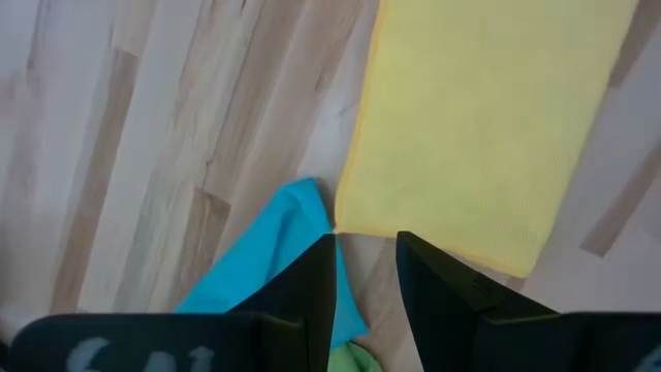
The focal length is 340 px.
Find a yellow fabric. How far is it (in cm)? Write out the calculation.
Pixel: (490, 68)
Edge pixels: (364, 85), (584, 140)
Size in the image = √((584 − 364)² + (140 − 85)²) = 227 px
Actual size ≈ 15.0 cm
Distance from the camera = focal length × actual size ÷ size in the image = 340 × 15.0 ÷ 227 = 22.5 cm
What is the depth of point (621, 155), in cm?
21.0
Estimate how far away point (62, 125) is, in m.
0.331
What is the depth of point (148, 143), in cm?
30.6
